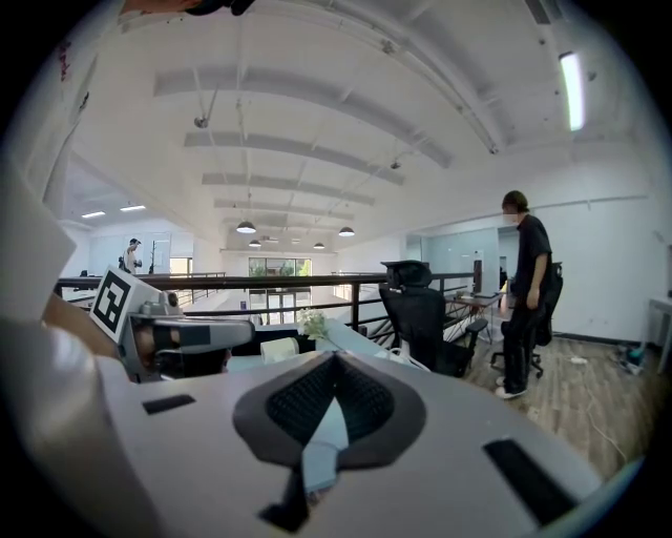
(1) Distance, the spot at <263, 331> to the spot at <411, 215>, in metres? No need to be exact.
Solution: around 4.72 m
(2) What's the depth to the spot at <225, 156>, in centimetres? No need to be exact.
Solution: around 271 cm
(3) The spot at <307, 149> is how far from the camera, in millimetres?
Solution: around 2976 mm
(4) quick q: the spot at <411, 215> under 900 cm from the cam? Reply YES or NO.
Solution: YES
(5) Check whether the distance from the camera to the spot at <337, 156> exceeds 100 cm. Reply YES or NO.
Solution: YES
